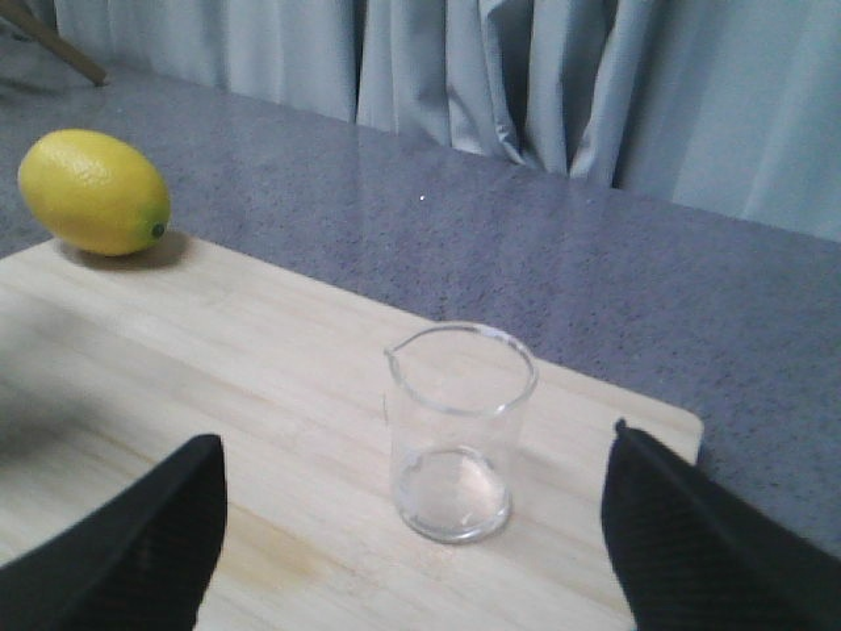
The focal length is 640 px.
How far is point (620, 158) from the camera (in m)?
0.593
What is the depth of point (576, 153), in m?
0.596
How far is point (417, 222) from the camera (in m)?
0.494
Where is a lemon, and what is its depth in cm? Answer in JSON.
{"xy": [95, 191], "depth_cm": 33.8}
